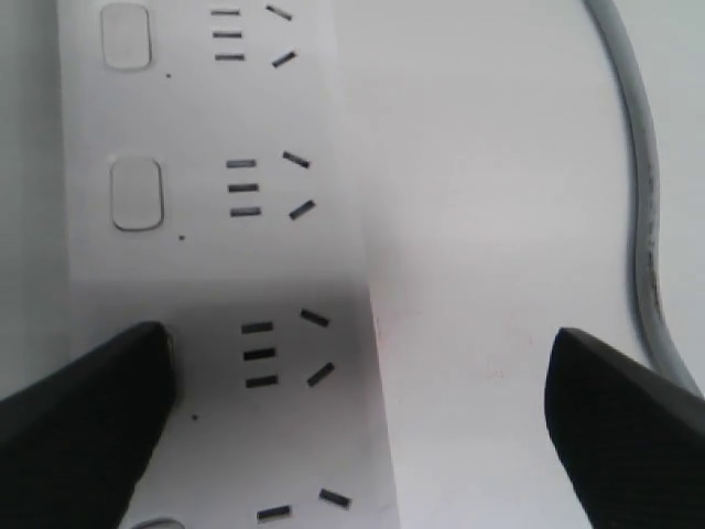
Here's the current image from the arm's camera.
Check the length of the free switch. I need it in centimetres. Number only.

1.7

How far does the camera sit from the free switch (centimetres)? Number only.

12.2

